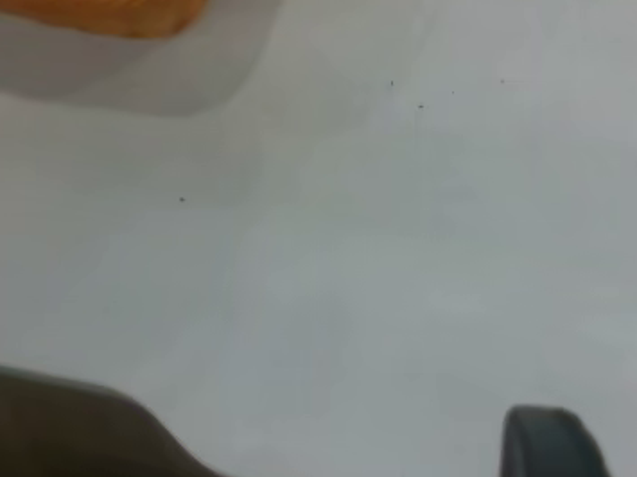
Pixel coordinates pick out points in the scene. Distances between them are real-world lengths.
* **point-to-point distance the spot at (618, 60)–the spot at (533, 90):** 1.5in.
* **the spot at (266, 43) distance to camera:** 19.0in.
* **the spot at (578, 442) camera distance:** 4.6in.
* **depth at the spot at (533, 90):** 18.4in.
* **the spot at (329, 235) distance to camera:** 17.7in.
* **depth to the spot at (356, 321):** 17.2in.
* **camera range to the spot at (618, 60):** 18.5in.
* **estimated depth of the spot at (95, 133):** 18.6in.
